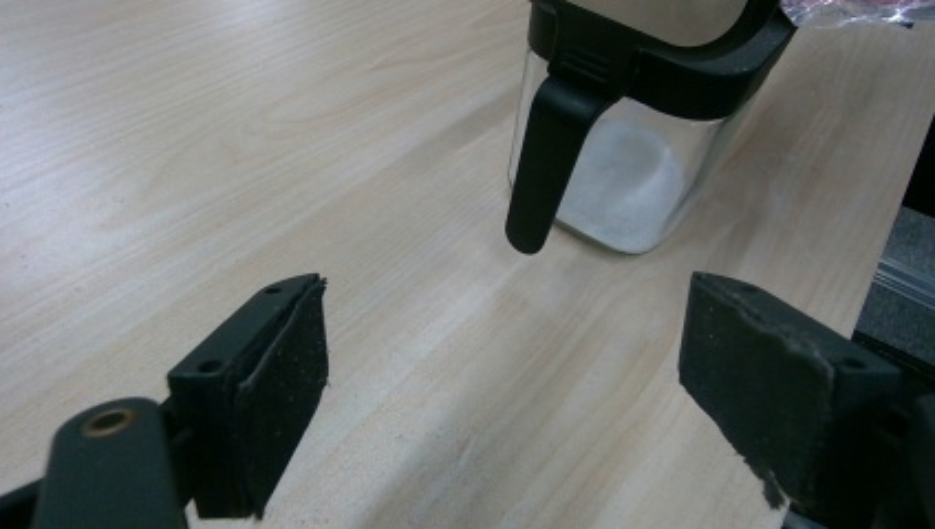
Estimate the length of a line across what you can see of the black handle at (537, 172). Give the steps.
Actual size ≈ 5.4 cm
Opposite edges: (507, 234), (580, 86)
Apparent size = √((580 − 507)² + (234 − 86)²) = 165 px
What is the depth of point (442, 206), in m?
0.208
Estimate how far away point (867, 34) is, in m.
0.353
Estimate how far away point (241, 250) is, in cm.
18.5
